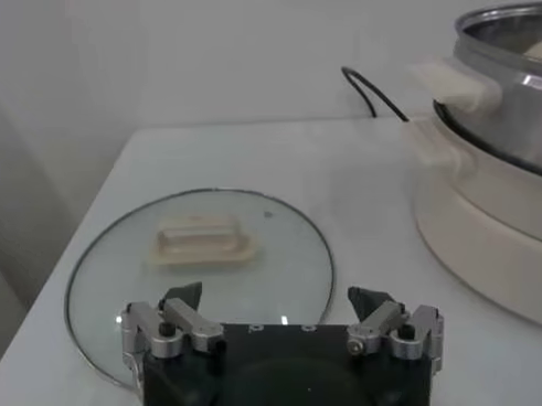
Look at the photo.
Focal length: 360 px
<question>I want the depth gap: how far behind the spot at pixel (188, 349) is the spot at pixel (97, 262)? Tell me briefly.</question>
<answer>Looks like 25.2 cm.</answer>
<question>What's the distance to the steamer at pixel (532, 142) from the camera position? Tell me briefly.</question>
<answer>About 28.0 cm.</answer>
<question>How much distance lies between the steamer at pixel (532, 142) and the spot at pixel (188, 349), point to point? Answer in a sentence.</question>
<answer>They're about 28.7 cm apart.</answer>
